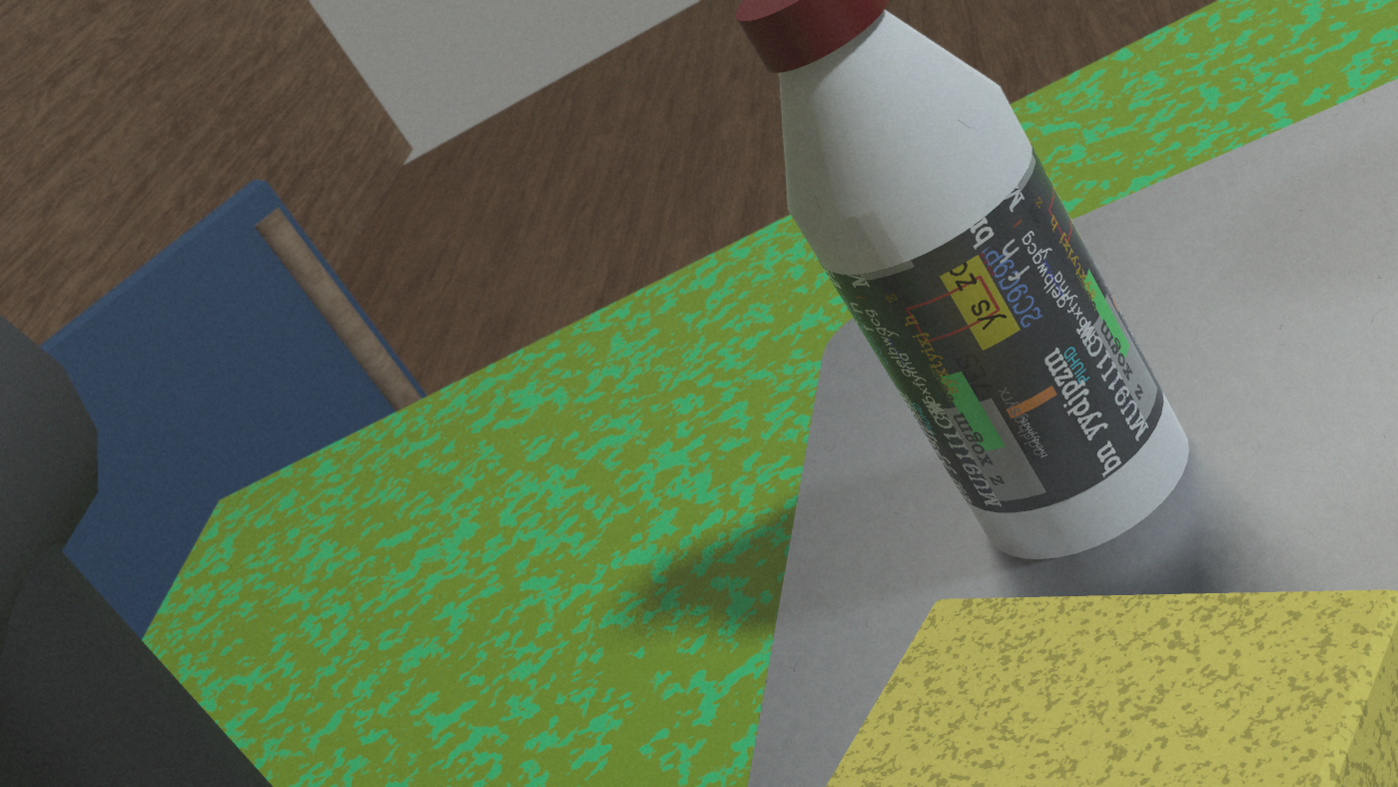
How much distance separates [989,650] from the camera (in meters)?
0.353

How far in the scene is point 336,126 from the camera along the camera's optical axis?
494.8 cm

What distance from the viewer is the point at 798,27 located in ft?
1.218

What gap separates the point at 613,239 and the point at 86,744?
3.396m

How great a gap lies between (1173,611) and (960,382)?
84mm

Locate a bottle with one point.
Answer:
[967,277]

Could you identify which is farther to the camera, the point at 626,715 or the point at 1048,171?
the point at 1048,171

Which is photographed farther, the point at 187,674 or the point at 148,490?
the point at 148,490

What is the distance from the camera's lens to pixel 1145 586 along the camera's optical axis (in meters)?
0.395

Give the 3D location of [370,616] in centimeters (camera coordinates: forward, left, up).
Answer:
(60.1, 10.9, -7.4)

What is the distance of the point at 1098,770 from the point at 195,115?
4.315 meters

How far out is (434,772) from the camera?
497 millimetres

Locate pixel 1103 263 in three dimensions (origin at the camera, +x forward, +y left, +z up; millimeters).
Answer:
(522, -117, 38)

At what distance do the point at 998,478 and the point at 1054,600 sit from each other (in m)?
0.062

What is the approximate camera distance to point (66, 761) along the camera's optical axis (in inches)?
12.29

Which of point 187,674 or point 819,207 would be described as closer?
point 819,207

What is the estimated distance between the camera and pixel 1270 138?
1.735ft

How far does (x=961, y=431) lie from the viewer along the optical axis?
40.8 cm
